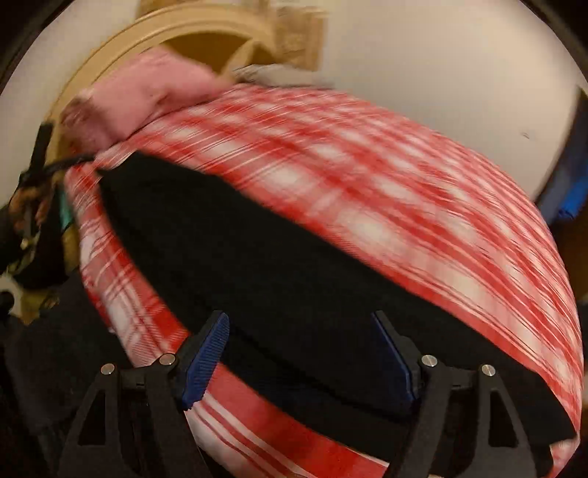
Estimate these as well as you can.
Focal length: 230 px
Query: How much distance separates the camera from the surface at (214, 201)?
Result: Maybe 28.5 centimetres.
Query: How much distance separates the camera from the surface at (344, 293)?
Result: Maybe 22.5 centimetres.
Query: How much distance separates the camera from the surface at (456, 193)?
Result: Maybe 45.0 centimetres.
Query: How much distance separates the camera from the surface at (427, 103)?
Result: Maybe 140.2 centimetres.
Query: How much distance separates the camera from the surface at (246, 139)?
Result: Maybe 44.7 centimetres.
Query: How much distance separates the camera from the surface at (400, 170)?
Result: Maybe 46.9 centimetres.
